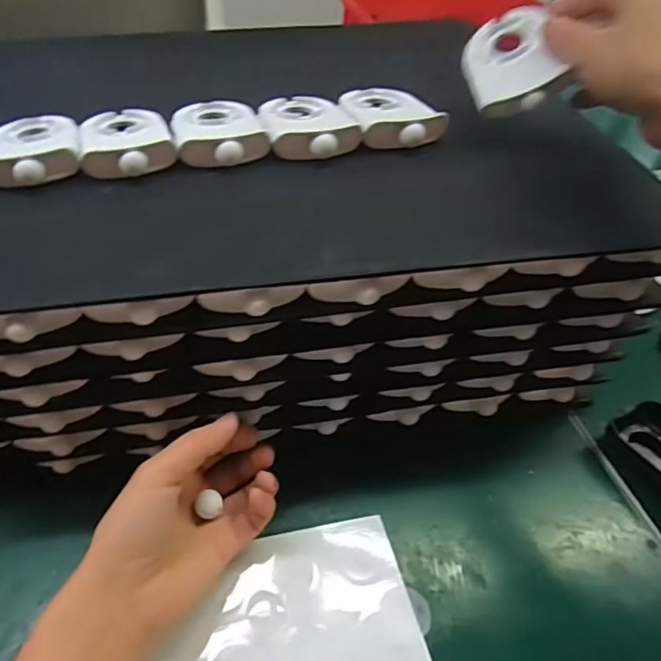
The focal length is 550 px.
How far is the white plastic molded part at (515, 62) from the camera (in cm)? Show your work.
Edge pixels: (474, 104), (568, 65)
True span ≈ 6.8 cm
Span in the image = √((568 - 474)² + (104 - 65)²) = 102 px
Depth = focal length · true span / span in the image = 550 · 6.8 / 102 = 36.7 cm
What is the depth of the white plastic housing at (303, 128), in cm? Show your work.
Edge pixels: (268, 134), (360, 127)
True span ≈ 6.3 cm
Span in the image = √((360 - 268)² + (134 - 127)²) = 92 px
Depth = focal length · true span / span in the image = 550 · 6.3 / 92 = 37.7 cm
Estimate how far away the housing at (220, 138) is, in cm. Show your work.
Edge pixels: (173, 135), (268, 135)
True span ≈ 6.4 cm
Span in the image = 268 - 173 = 95 px
Depth = focal length · true span / span in the image = 550 · 6.4 / 95 = 37.1 cm
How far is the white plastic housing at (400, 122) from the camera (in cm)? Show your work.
Edge pixels: (354, 119), (447, 114)
True span ≈ 6.5 cm
Span in the image = √((447 - 354)² + (119 - 114)²) = 93 px
Depth = focal length · true span / span in the image = 550 · 6.5 / 93 = 38.4 cm
